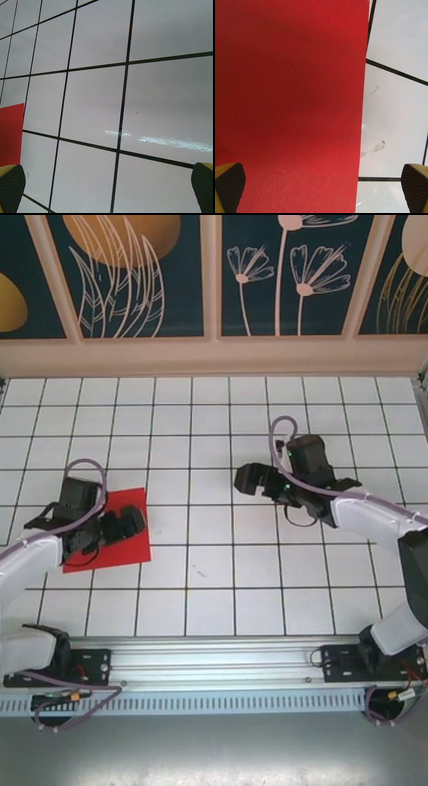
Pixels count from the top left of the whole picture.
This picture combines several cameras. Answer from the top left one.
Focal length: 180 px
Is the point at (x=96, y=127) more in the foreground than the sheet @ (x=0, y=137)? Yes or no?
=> Yes.
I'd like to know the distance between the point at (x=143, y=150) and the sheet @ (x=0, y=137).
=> Approximately 30.5 cm.
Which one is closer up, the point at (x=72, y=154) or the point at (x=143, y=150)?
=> The point at (x=143, y=150).
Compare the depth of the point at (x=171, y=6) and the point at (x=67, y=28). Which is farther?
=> The point at (x=67, y=28).
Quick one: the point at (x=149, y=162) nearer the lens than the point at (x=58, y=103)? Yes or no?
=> Yes.
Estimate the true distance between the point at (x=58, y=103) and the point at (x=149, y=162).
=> Approximately 15.5 cm.
